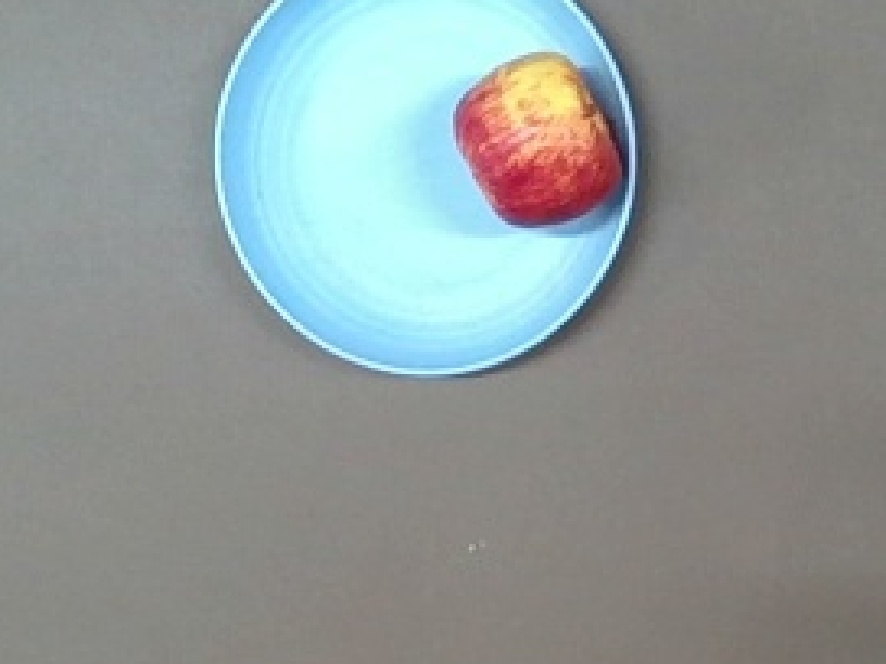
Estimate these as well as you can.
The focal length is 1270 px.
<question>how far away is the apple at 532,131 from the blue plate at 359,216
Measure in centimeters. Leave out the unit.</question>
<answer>12.0</answer>
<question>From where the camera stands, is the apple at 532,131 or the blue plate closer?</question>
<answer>apple</answer>
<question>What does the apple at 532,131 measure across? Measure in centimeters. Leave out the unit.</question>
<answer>6.1</answer>
